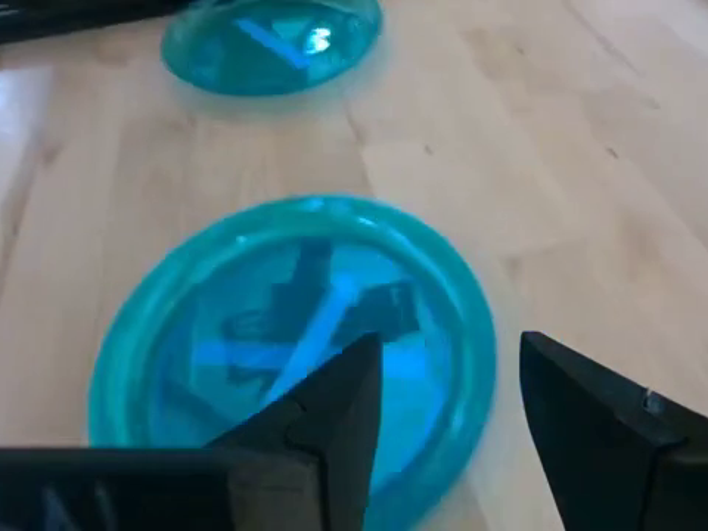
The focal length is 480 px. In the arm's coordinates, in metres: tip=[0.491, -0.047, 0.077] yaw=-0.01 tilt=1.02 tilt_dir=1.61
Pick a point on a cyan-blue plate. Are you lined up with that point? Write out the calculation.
Cyan-blue plate: pixel (310, 272)
Going straight down, the gripper lands at: (450, 454)
Offset right in the picture ≈ -0.061 m
Offset up in the picture ≈ 0.083 m
Picture right, in the arm's axes = (cos(yaw), sin(yaw)) = (cos(-0.01), sin(-0.01)) = (1.000, -0.010)
Picture up, in the arm's axes = (-sin(yaw), cos(yaw)) = (0.010, 1.000)
Move = offset right × picture right + offset up × picture up = -0.061 × (1.000, -0.010) + 0.083 × (0.010, 1.000) = (-0.060, 0.084) m
Goal = tip + move = (0.491, -0.047) + (-0.060, 0.084) = (0.431, 0.037) m
Length of the move = √((-0.060)² + 0.084²) = 0.103 m
Lined up (within 0.02 m)? 0.103 ≥ 0.02, so no
